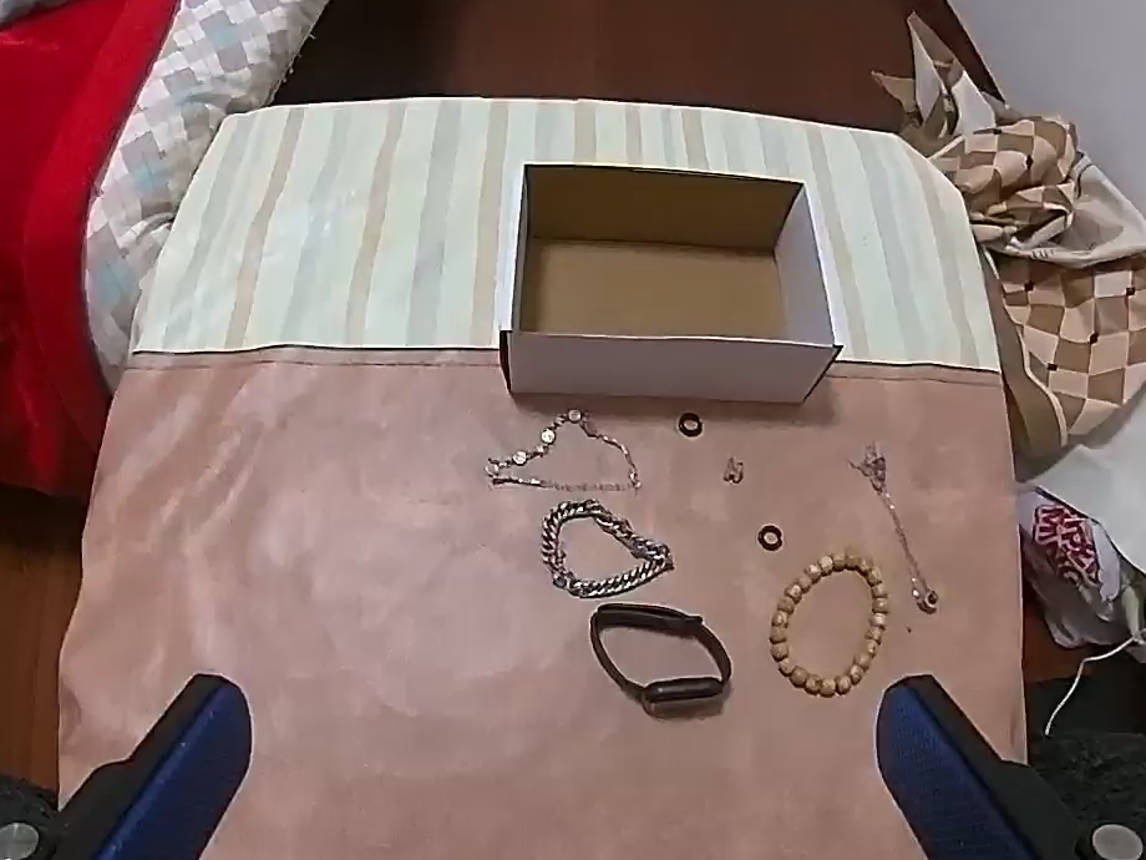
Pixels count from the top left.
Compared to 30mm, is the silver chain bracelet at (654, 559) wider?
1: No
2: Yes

2: Yes

